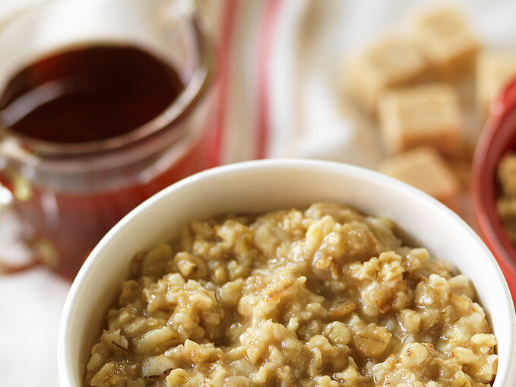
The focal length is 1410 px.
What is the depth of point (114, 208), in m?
0.40
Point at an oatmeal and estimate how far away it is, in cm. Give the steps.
Location: (289, 358)
Opposite edges: (85, 379), (493, 341)
Size in the image = sqrt((493 - 85)**2 + (379 - 341)**2) = 410 px
Real size ~ 8.3 cm
Depth = focal length * real size / size in the image = 1410 * 8.3 / 410 = 28.5 cm
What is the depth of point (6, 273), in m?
0.41
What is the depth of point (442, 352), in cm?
28.8
